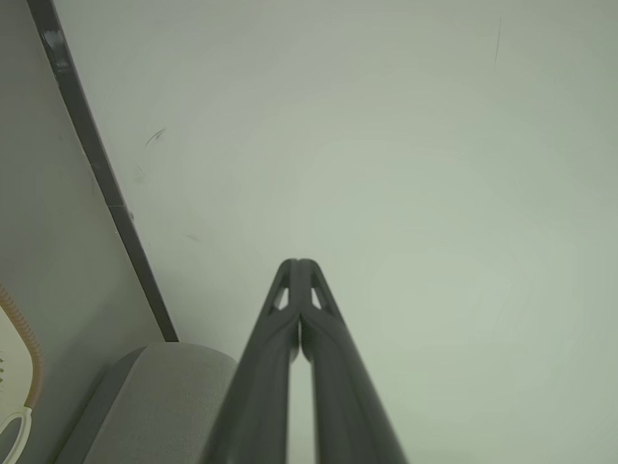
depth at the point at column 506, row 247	81.3 centimeters
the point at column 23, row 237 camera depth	56.4 centimeters
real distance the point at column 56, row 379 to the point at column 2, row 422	34.8 centimeters
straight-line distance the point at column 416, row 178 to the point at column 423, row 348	59.5 centimeters
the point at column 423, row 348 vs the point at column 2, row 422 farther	The point at column 423, row 348
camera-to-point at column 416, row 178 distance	73.0 centimeters
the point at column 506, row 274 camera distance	85.9 centimeters
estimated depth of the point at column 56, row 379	64.4 centimeters
